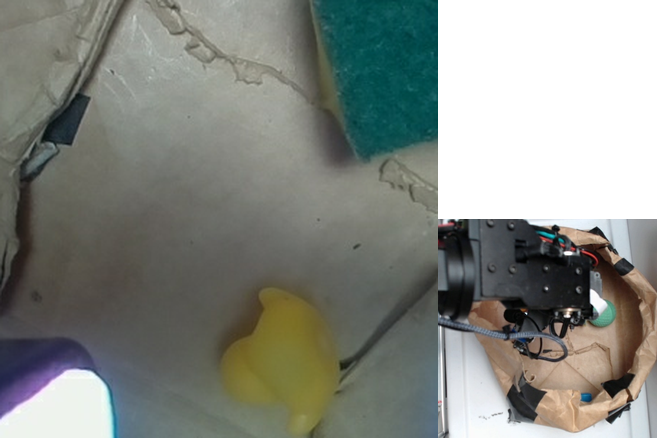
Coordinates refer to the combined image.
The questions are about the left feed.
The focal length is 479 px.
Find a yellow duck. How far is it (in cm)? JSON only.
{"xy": [282, 363], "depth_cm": 11.2}
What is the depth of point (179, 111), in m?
0.121
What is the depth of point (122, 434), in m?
0.135
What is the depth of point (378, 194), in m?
0.129
